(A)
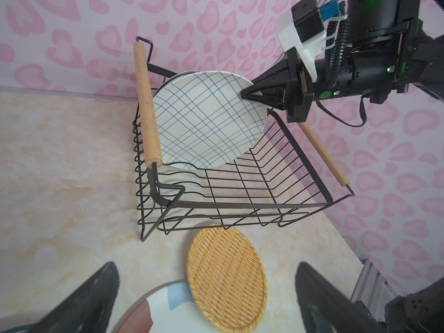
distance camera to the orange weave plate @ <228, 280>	36.6 cm
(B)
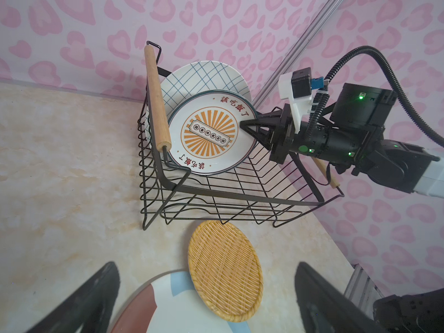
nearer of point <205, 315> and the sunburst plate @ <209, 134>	point <205, 315>
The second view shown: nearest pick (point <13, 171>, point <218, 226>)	point <13, 171>
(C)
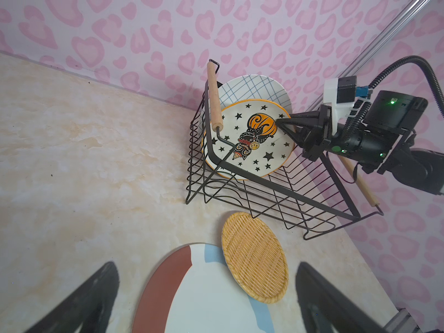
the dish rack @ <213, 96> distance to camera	34.0 cm
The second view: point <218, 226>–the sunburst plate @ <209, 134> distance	19.7 cm
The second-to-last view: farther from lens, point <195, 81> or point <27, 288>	point <195, 81>
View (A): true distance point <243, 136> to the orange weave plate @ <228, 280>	27.6 cm
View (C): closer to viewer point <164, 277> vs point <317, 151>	point <164, 277>
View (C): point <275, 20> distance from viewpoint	58.7 cm
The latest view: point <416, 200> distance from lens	66.7 cm
